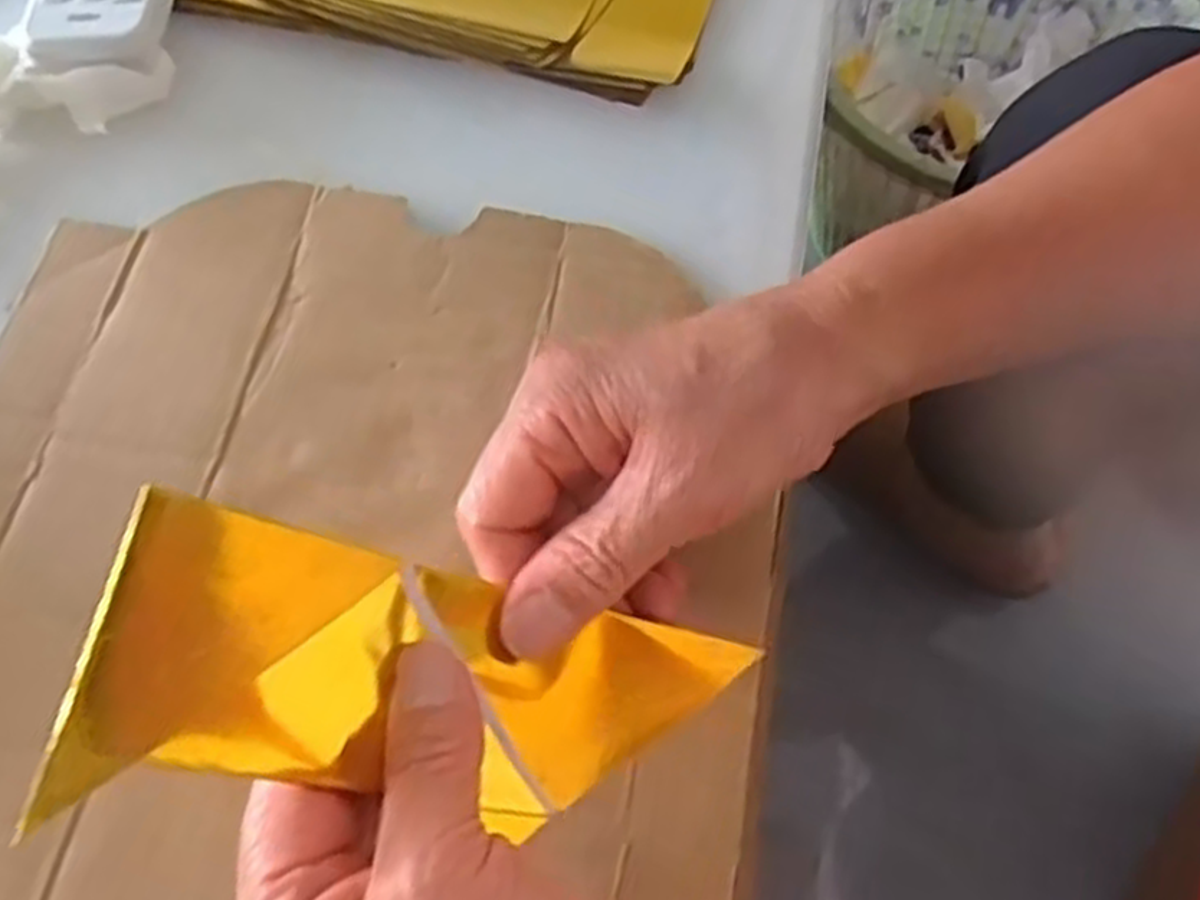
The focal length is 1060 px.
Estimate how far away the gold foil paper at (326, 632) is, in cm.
25.2
